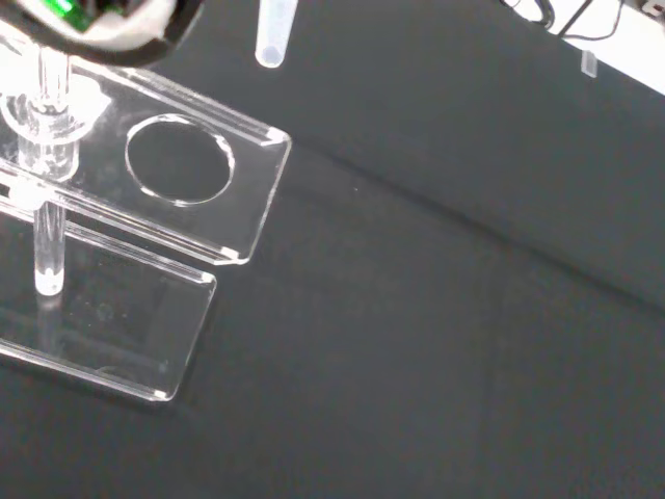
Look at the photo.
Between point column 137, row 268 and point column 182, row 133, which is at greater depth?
Point column 137, row 268.

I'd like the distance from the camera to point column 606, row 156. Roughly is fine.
712mm.

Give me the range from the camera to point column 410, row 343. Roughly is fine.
505mm.

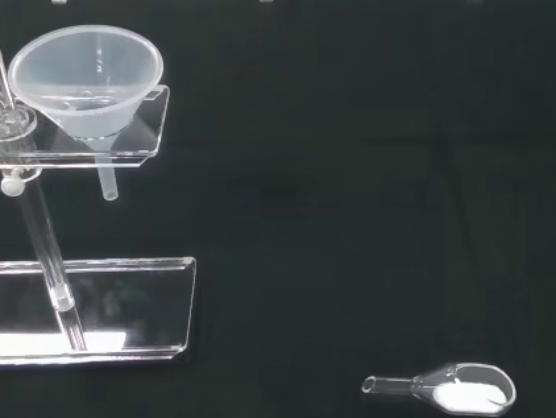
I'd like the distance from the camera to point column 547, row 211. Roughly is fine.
724mm.

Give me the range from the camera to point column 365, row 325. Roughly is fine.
634mm.

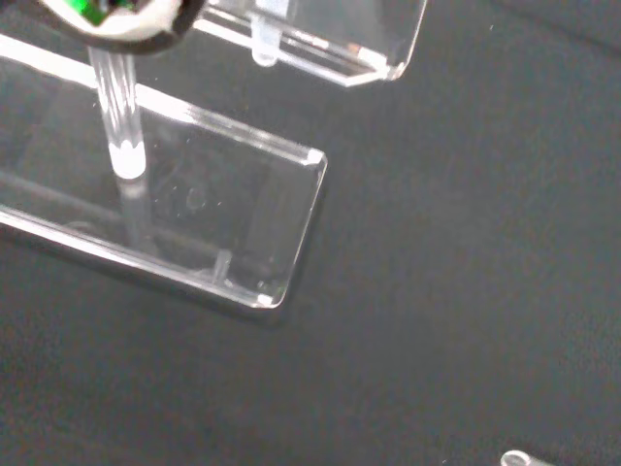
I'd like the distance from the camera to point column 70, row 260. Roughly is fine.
300mm.

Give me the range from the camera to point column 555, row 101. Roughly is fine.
409mm.

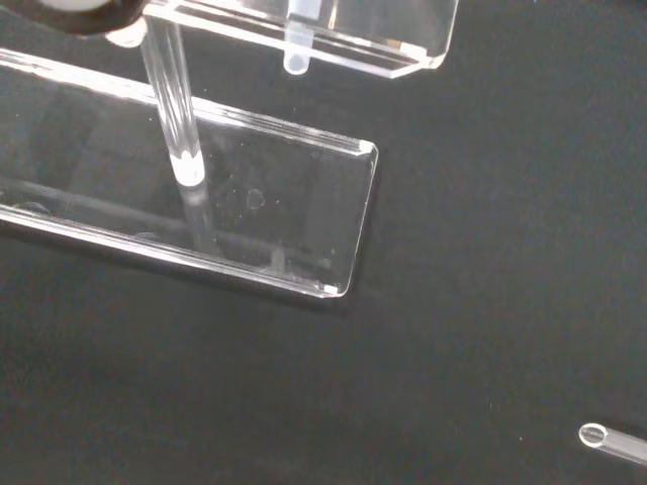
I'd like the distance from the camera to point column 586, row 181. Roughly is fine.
379mm.

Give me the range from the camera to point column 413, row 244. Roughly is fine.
351mm.

